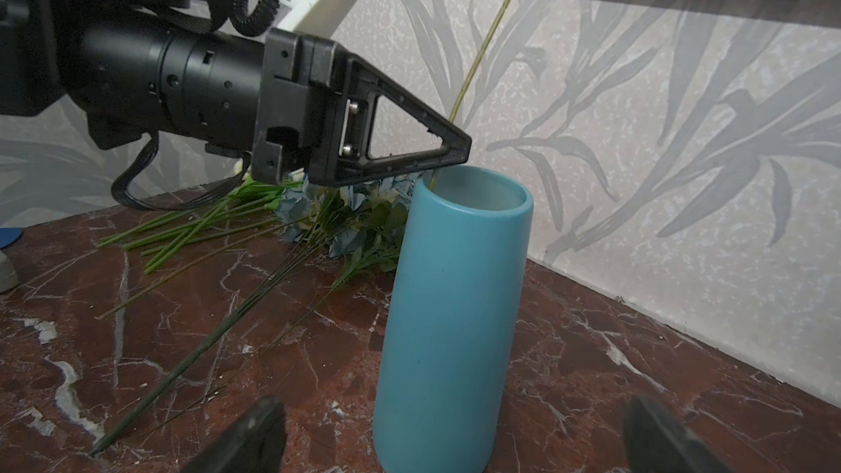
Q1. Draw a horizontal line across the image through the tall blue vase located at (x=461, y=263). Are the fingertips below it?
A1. yes

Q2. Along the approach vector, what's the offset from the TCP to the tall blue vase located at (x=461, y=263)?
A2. 10.4cm

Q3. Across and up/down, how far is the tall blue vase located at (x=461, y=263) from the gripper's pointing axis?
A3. 0.9cm to the right, 3.2cm down

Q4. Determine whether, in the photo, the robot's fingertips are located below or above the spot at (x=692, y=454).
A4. above

